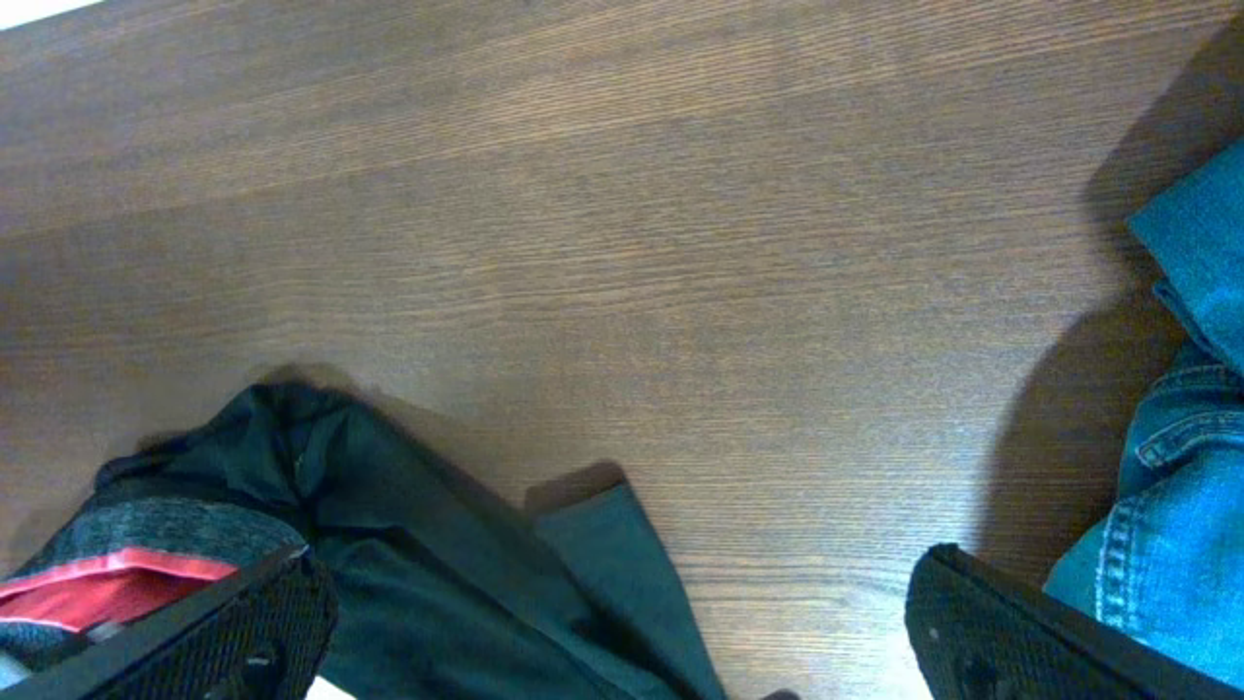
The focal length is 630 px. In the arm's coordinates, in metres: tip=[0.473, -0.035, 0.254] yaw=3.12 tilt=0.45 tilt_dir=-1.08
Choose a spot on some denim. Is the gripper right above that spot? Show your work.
Denim: pixel (1147, 574)
Spot straight below the gripper: (727, 392)
Error right in the picture ≈ 0.172 m
Error up in the picture ≈ -0.060 m
Picture right, in the arm's axes = (cos(yaw), sin(yaw)) = (cos(3.12), sin(3.12)) = (-1.000, 0.022)
Picture up, in the arm's axes = (-sin(yaw), cos(yaw)) = (-0.022, -1.000)
Move = error right × picture right + error up × picture up = 0.172 × (-1.000, 0.022) + (-0.060) × (-0.022, -1.000) = (-0.171, 0.064) m
Target = tip + move = (0.473, -0.035) + (-0.171, 0.064) = (0.302, 0.029) m
Distance to move = √((-0.171)² + 0.064²) = 0.183 m
Lined up (within 0.02 m)? 0.183 ≥ 0.02, so no
